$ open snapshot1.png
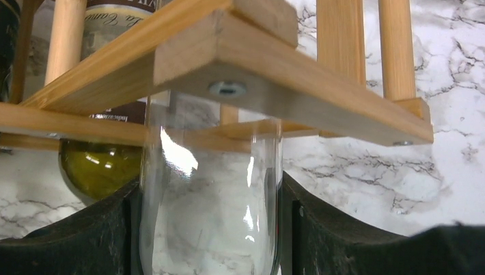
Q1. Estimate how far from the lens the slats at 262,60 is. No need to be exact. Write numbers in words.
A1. Five centimetres.

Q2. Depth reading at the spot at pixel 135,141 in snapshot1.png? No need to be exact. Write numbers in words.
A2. Fifteen centimetres.

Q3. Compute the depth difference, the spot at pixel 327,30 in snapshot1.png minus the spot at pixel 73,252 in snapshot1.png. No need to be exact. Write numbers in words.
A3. Eight centimetres.

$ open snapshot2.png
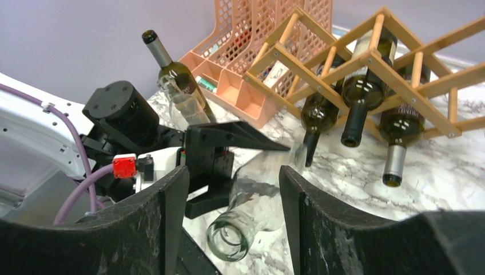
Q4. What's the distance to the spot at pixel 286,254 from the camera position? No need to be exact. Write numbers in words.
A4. Forty-six centimetres.

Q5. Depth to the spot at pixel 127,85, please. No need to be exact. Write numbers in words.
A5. Twenty-eight centimetres.

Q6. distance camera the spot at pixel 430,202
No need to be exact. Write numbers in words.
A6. Forty-five centimetres.

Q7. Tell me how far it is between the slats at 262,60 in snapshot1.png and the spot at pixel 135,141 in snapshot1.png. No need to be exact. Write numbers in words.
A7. Eleven centimetres.

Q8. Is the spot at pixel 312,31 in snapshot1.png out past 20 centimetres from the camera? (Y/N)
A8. Y.

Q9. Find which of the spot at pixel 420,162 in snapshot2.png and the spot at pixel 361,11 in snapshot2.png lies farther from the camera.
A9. The spot at pixel 361,11 in snapshot2.png.

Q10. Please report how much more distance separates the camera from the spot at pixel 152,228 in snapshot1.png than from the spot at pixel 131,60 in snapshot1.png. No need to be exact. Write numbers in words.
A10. Four centimetres.

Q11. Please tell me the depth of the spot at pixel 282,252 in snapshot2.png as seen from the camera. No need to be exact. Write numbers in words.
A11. Forty-seven centimetres.

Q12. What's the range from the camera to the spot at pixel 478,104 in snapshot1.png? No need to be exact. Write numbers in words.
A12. Thirty centimetres.

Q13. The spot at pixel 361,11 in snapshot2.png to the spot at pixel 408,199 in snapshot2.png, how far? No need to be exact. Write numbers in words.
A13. Fifty-three centimetres.

